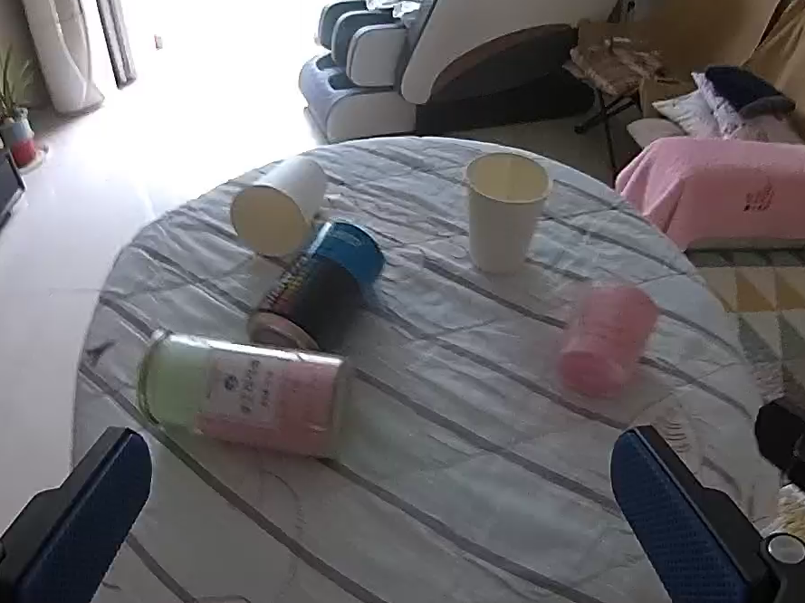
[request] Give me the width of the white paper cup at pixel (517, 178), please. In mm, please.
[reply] 58
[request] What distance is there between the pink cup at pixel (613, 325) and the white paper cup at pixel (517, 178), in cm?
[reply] 16.3
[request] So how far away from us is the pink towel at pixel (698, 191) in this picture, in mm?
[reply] 883
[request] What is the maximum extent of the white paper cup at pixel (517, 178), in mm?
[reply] 103
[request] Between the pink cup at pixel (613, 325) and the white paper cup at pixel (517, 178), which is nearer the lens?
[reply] pink cup
